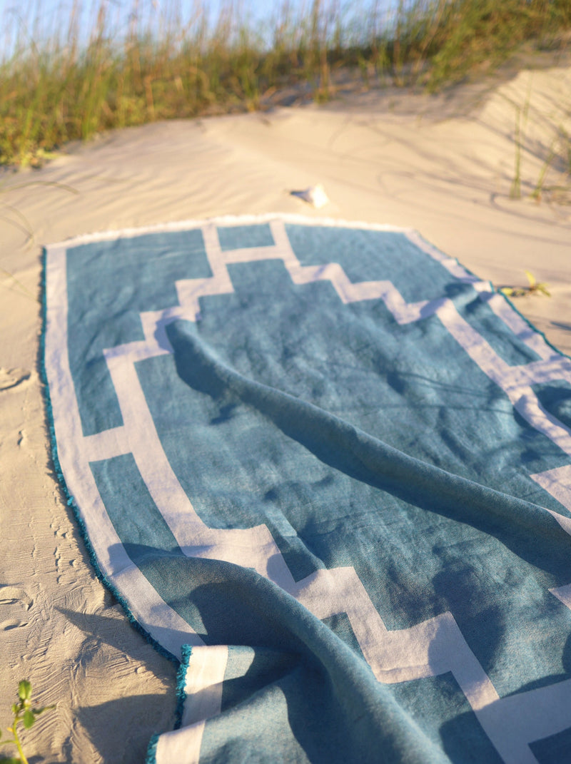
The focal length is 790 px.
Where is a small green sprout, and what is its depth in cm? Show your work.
Position in the image: (527, 289)
Edges: (499, 291), (547, 286)
Apparent size = sqrt((547 - 499)**2 + (291 - 286)**2) = 48 px
Physical size ~ 12.0 cm
Distance from the camera = focal length * physical size / apparent size = 790 * 12.0 / 48 = 197.5 cm
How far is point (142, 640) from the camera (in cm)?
126.4
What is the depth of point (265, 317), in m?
1.86
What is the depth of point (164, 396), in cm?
165.8
